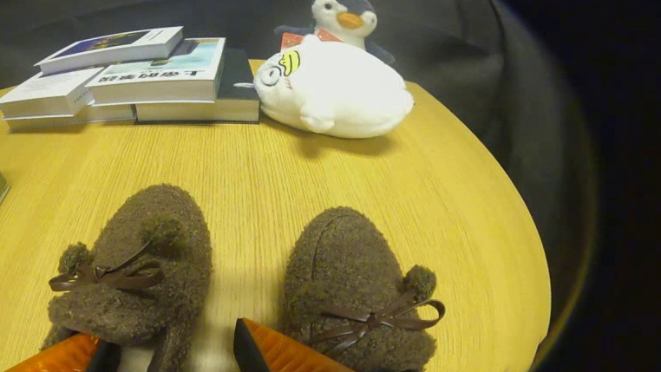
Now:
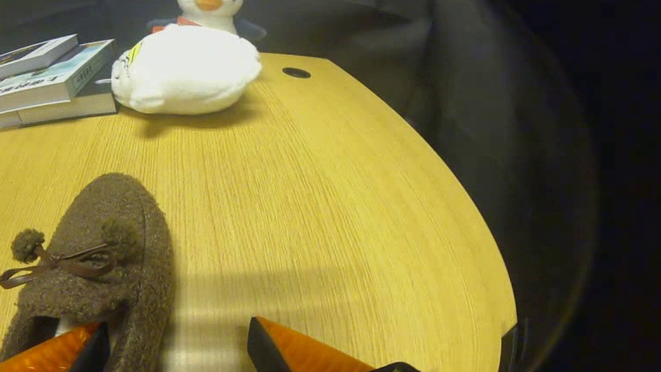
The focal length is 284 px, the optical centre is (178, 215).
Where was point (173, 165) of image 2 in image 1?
[349, 192]
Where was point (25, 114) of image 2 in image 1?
[144, 109]
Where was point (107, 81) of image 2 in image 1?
[248, 86]
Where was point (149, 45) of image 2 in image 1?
[307, 57]
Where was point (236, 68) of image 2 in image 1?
[391, 96]
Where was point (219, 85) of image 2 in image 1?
[384, 112]
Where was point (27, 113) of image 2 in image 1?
[147, 108]
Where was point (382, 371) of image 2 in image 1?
on the gripper
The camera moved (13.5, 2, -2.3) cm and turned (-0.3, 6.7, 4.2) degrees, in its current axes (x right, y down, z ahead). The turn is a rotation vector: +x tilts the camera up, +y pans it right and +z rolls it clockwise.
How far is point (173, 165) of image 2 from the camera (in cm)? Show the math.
Same point in image 1: (349, 192)
Lens distortion: too large to triangulate
Depth by eye ≈ 27.2 cm
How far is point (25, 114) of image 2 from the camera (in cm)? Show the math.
Same point in image 1: (144, 109)
Lens distortion: too large to triangulate
Depth by eye ≈ 34.6 cm
